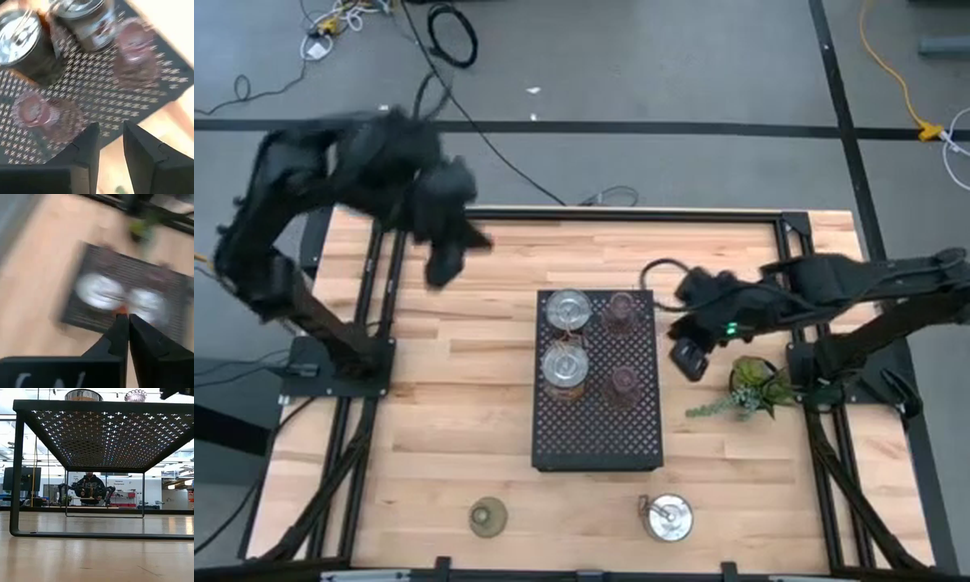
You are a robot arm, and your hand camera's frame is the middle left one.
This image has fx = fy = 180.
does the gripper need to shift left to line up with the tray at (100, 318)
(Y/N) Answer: Y
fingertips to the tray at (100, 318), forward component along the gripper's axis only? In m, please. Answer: 0.26 m
